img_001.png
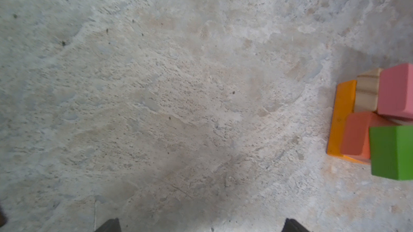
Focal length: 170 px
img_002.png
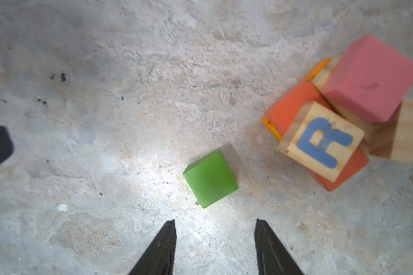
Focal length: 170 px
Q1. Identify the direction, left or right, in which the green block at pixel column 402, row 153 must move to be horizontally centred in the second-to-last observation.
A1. Left.

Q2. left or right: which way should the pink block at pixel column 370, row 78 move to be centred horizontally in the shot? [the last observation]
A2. Left.

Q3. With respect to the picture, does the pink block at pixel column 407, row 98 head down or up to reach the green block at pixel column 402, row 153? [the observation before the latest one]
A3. Down.

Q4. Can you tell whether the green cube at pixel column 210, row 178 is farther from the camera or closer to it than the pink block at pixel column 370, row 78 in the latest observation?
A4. Farther.

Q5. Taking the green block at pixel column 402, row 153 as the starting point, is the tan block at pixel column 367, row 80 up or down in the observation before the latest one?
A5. Up.

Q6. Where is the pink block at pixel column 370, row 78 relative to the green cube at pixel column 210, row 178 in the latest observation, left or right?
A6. Right.

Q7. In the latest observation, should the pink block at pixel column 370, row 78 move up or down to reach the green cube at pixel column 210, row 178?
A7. Down.

